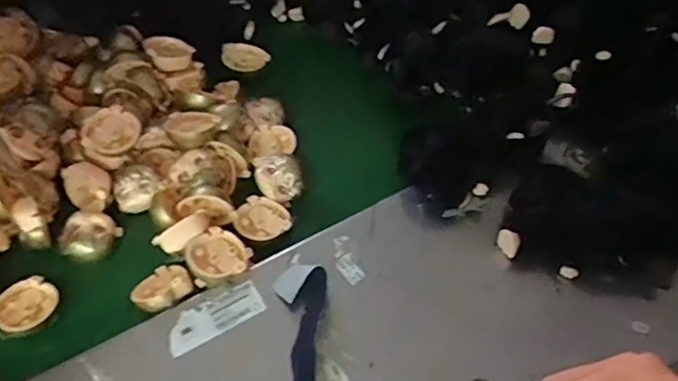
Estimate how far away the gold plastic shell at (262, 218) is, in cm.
53.8
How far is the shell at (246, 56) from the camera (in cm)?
67.0
